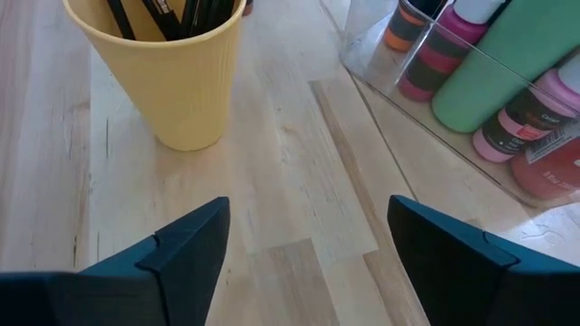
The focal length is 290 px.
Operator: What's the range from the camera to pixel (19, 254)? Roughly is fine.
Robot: 17 cm.
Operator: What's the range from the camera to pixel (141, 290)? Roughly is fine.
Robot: 5 cm.
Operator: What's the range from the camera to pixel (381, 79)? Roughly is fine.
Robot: 27 cm.
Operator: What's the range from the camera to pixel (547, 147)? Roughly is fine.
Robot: 21 cm.
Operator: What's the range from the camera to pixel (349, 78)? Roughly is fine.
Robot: 28 cm.
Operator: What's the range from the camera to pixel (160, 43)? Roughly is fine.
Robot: 12 cm.
